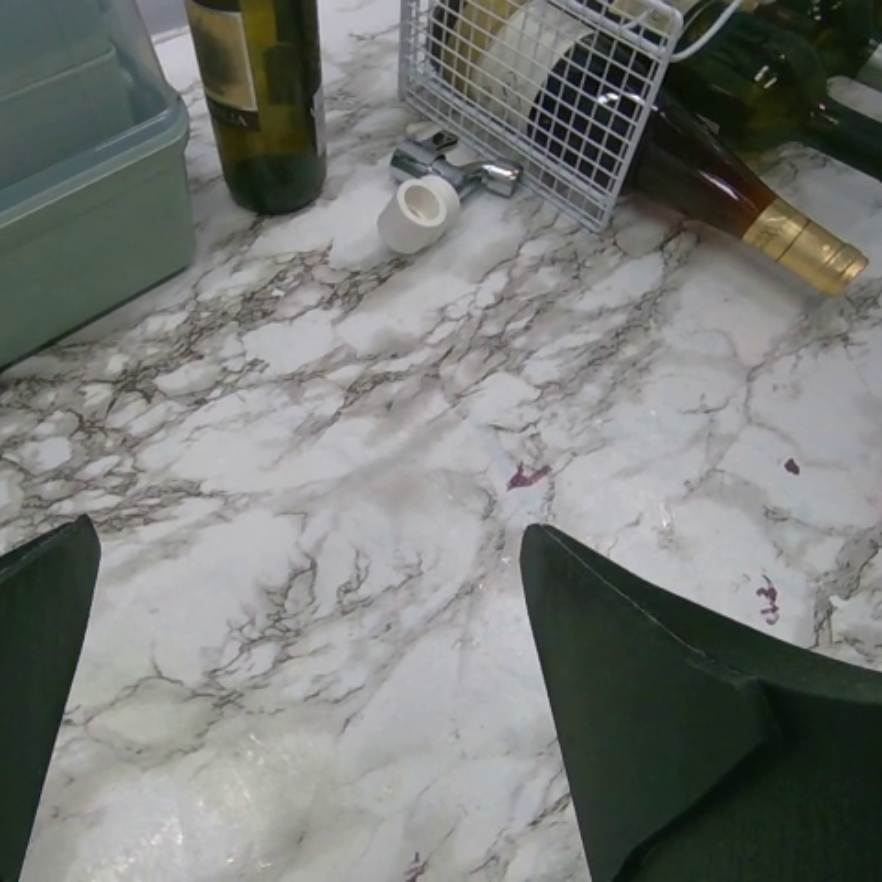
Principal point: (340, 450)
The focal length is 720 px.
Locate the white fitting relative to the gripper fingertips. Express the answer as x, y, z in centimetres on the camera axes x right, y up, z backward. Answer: (5.8, 17.0, -30.3)
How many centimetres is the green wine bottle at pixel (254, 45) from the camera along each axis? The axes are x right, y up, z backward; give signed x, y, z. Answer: (-4.7, 22.3, -39.3)
